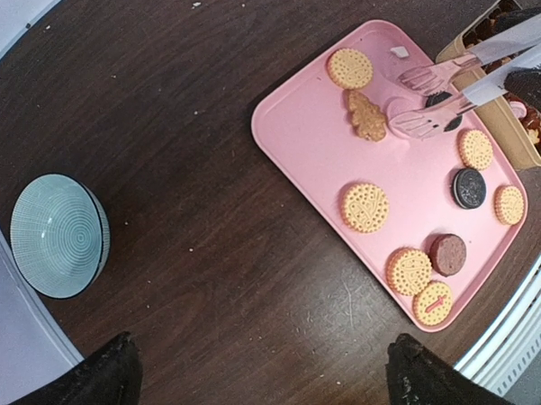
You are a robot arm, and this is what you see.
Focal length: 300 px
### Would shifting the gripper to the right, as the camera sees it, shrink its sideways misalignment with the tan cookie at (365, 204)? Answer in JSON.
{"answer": "yes"}

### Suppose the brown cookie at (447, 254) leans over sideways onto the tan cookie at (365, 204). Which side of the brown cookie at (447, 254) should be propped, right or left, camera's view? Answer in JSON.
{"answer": "left"}

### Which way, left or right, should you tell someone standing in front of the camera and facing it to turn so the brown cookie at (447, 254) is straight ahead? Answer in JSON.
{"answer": "left"}

